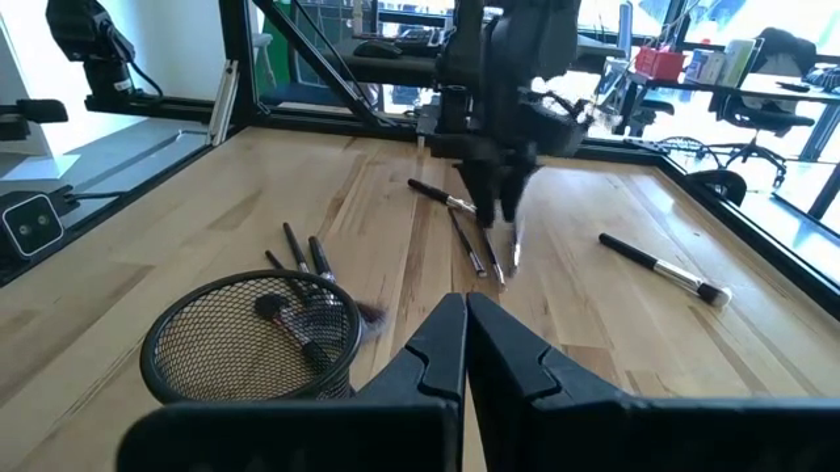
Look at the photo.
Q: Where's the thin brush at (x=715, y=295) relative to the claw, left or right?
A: Right, that's it.
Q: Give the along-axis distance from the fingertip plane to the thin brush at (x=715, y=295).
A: I'd say 10.0 inches.
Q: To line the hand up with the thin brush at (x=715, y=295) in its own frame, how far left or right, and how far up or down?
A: It's 10.2 inches right and 5.3 inches down.
